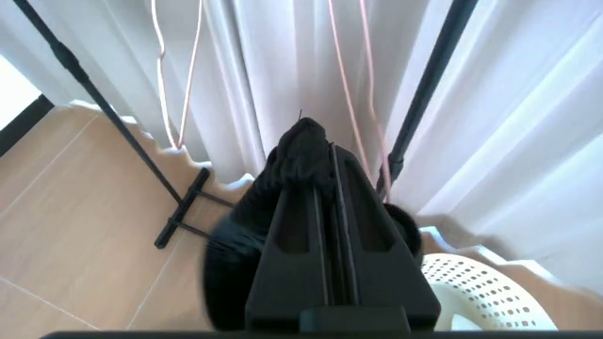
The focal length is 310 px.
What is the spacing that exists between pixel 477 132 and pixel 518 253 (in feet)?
2.32

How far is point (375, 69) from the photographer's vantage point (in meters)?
0.69

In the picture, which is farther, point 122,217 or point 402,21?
point 122,217

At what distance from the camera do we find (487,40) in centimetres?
55.3

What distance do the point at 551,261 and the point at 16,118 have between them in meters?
2.45

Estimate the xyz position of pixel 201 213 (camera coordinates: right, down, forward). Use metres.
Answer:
(-0.433, 0.193, 1.376)

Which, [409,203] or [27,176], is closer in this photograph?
[409,203]

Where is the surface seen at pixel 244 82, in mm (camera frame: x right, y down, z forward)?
(-147, -242, 844)

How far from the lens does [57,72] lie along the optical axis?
1.38m

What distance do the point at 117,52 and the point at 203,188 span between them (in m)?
0.66

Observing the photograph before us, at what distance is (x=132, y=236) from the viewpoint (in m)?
1.32

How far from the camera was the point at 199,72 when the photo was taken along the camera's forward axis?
2.987 ft

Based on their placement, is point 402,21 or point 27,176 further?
point 27,176

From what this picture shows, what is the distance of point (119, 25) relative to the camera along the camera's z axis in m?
0.87

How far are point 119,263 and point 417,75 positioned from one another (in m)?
1.31

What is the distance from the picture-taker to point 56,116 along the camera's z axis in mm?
1687

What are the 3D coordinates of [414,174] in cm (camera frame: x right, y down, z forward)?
(37.5, 1.4, 98.9)

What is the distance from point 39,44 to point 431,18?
1.44m

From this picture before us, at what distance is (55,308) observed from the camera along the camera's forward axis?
46.12 inches

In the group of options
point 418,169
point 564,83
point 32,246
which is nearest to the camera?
point 564,83

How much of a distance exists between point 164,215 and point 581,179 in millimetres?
1442

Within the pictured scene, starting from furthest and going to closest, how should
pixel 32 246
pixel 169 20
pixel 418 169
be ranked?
pixel 32 246 > pixel 418 169 > pixel 169 20

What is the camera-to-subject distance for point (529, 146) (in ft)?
2.31
